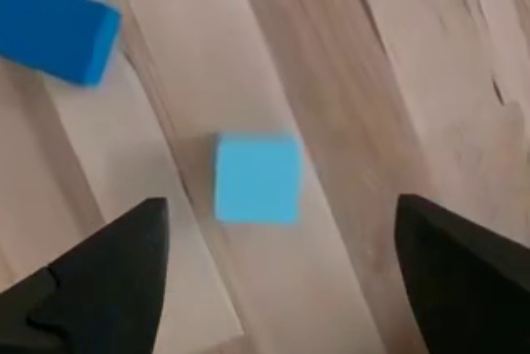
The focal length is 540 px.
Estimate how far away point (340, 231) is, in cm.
22.5
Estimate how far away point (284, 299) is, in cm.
22.8
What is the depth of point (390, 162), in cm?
22.2
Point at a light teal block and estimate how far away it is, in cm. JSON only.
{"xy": [257, 157], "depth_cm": 19.1}
